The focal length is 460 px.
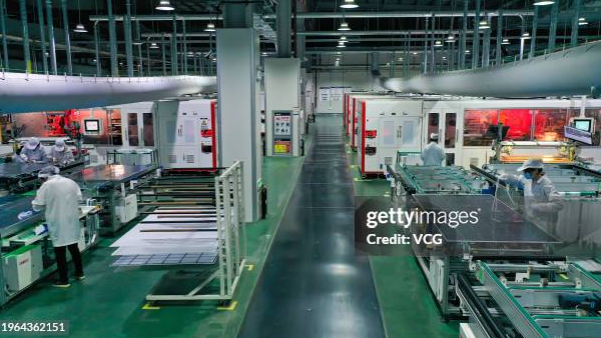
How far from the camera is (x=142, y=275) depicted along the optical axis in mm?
6905

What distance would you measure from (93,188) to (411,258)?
18.4 feet

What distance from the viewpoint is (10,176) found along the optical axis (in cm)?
985

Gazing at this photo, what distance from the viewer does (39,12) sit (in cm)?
834

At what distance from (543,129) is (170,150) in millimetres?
10500

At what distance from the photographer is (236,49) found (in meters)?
8.90

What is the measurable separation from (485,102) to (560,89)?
7087 mm

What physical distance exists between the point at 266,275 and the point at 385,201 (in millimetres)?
5000

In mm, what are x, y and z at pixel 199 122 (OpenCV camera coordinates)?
(-2925, -1354, 13455)

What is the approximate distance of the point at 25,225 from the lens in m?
6.36

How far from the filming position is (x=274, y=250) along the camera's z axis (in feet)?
26.0

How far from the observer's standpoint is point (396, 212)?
850 cm

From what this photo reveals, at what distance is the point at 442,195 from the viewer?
6.72 m

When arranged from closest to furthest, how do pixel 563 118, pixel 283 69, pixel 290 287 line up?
1. pixel 290 287
2. pixel 563 118
3. pixel 283 69

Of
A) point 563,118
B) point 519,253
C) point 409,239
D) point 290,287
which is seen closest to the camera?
point 519,253

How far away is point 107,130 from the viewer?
13.6 metres

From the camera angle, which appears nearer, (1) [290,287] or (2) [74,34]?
(1) [290,287]

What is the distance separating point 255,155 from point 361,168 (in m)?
5.06

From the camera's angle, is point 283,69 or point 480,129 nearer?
point 480,129

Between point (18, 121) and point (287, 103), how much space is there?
9201 mm

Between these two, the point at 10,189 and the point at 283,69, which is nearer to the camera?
the point at 10,189

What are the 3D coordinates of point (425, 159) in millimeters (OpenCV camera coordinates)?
(2632, -201, 9779)

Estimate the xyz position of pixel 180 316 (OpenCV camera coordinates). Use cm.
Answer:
(-146, 181, 566)
